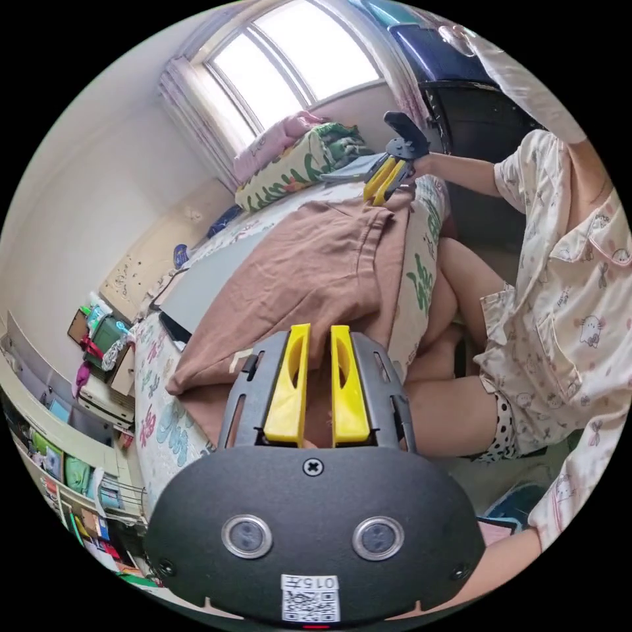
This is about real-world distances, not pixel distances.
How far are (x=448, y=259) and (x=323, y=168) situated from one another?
3.005ft

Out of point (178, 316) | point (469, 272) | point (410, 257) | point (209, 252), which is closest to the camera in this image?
point (410, 257)

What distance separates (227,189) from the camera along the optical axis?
2.14m

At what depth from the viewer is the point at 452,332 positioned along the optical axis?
575mm

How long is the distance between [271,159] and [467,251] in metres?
1.43

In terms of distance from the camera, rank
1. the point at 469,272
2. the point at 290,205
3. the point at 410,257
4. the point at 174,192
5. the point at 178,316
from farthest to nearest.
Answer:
1. the point at 174,192
2. the point at 290,205
3. the point at 178,316
4. the point at 469,272
5. the point at 410,257

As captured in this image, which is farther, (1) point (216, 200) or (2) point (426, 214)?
(1) point (216, 200)

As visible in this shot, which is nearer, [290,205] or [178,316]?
[178,316]

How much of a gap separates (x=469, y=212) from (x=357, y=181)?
598mm

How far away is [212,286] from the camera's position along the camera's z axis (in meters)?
0.61

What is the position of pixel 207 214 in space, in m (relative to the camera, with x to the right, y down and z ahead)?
(-1.560, -1.491, 2.035)

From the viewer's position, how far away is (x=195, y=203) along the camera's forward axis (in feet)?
6.18

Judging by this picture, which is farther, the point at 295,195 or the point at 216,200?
the point at 216,200

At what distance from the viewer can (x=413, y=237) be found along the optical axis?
345mm

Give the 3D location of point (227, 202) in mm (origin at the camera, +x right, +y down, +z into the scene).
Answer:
(-1357, -1769, 2196)

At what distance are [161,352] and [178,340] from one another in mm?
159

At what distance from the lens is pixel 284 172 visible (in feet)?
3.30

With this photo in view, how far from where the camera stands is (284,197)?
48.21 inches

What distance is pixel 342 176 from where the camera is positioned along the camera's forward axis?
71.5 cm

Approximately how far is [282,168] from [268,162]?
0.766 feet

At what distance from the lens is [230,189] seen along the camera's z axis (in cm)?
204.8

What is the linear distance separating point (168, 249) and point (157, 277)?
38.0 cm

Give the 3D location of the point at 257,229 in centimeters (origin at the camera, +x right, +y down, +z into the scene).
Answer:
(-32.7, -48.7, 86.9)
